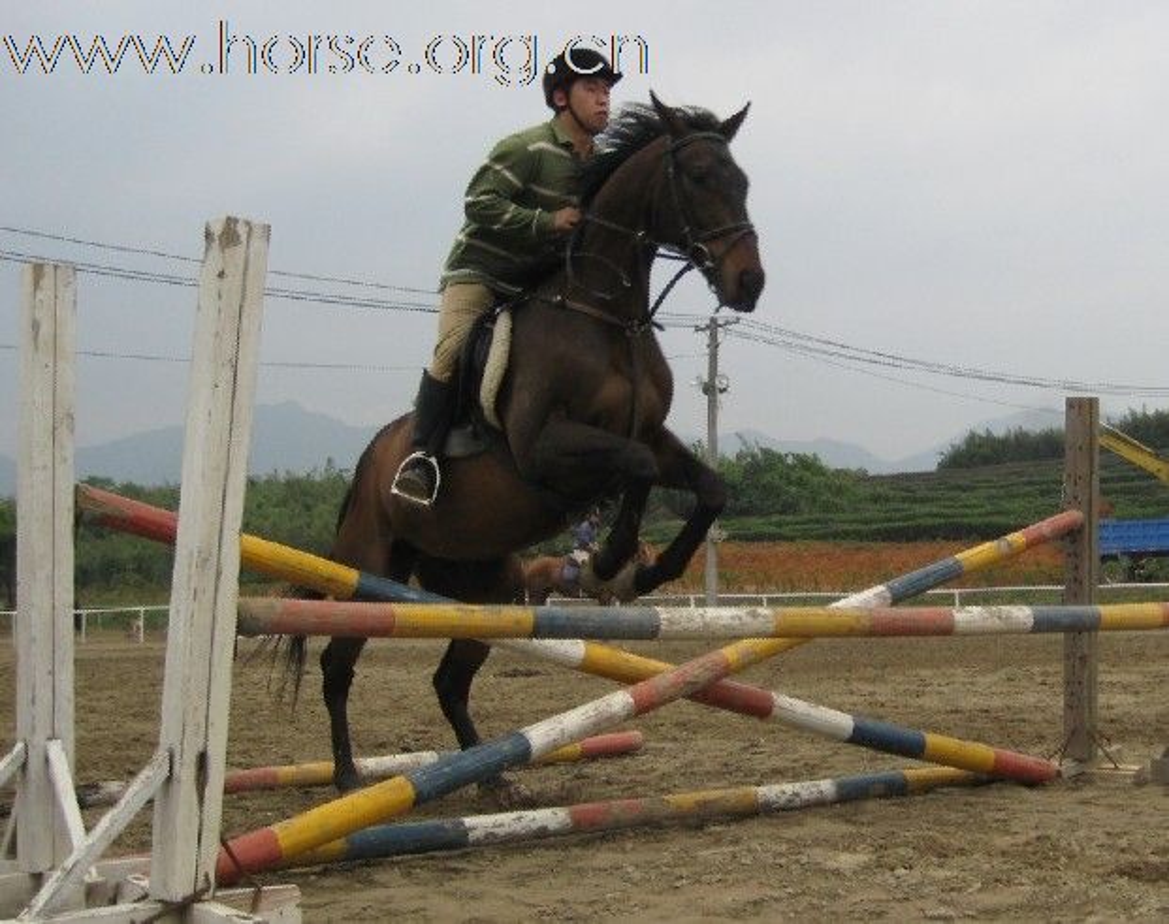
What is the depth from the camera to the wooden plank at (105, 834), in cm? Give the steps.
Edges: (171, 751), (26, 921)
Physical span across the view ≈ 41.5 cm
Apparent span = sqrt((171 - 26)^2 + (921 - 751)^2) = 223 px
Focal length ≈ 1610 px
Distance from the camera = focal length * physical span / apparent span = 1610 * 41.5 / 223 = 299.6 cm
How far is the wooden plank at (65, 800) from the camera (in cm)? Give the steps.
Edges: (52, 739), (76, 846)
Physical span across the view ≈ 22.7 cm
Apparent span = sqrt((76 - 52)^2 + (846 - 739)^2) = 110 px
Distance from the camera = focal length * physical span / apparent span = 1610 * 22.7 / 110 = 332.2 cm
